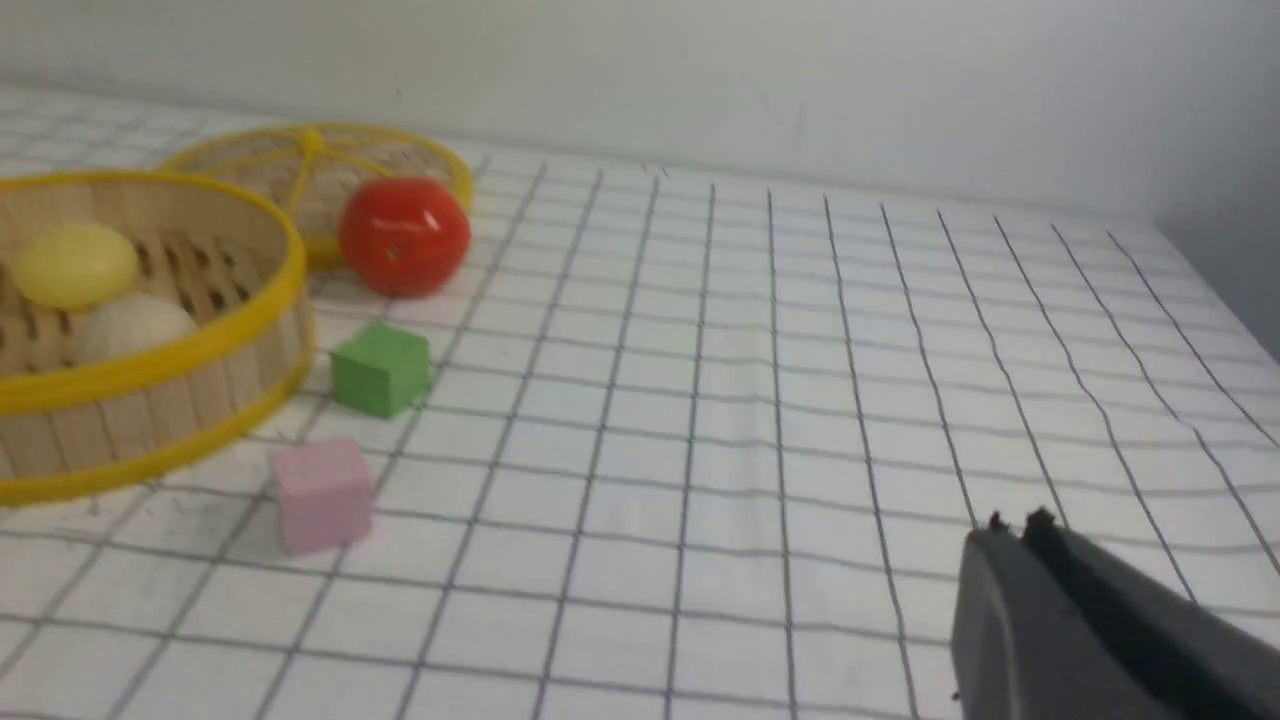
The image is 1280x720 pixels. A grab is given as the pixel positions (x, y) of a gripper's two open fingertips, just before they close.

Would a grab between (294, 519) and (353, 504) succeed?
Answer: No

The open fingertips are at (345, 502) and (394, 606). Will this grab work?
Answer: No

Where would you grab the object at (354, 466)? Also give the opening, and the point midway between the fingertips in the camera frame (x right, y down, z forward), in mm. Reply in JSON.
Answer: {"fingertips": [[252, 529], [392, 495]], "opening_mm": 58, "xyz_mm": [-147, 60, 400]}

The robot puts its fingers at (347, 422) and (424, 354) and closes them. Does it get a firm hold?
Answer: Yes

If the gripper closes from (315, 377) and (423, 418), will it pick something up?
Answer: No

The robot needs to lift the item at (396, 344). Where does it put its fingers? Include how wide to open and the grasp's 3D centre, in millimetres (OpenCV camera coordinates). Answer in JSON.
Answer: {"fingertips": [[363, 437], [442, 352]], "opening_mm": 82, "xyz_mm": [-133, 8, 477]}

